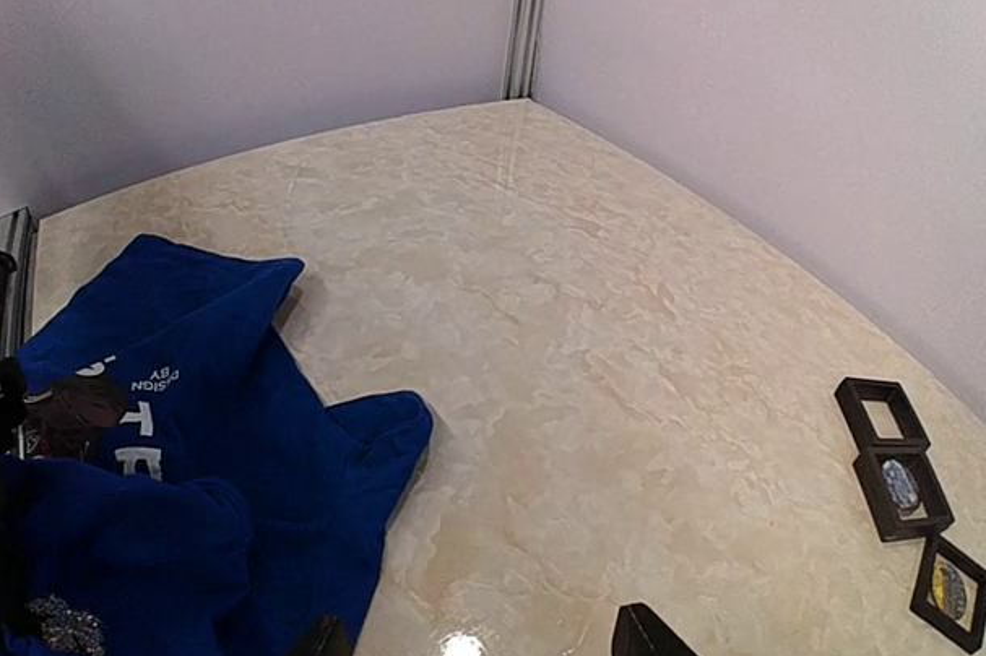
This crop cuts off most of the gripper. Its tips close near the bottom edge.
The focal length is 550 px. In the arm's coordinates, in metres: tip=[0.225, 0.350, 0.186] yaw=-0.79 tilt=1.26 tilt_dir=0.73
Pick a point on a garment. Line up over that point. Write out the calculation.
Garment: pixel (241, 528)
Going straight down, the gripper lands: below the picture
Offset right in the picture ~ -0.092 m
Offset up in the picture ~ 0.084 m
Picture right, in the arm's axes = (cos(yaw), sin(yaw)) = (cos(-0.79), sin(-0.79)) = (0.704, -0.710)
Picture up, in the arm's axes = (-sin(yaw), cos(yaw)) = (0.710, 0.704)
Move = offset right * picture right + offset up * picture up = -0.092 * (0.704, -0.710) + 0.084 * (0.710, 0.704) = (-0.005, 0.124) m
Goal = tip + move = (0.225, 0.350) + (-0.005, 0.124) = (0.220, 0.474) m
Length of the move = sqrt((-0.005)**2 + 0.124**2) = 0.124 m
Lined up before the move (within 0.02 m)? 0.124 >= 0.02, so no
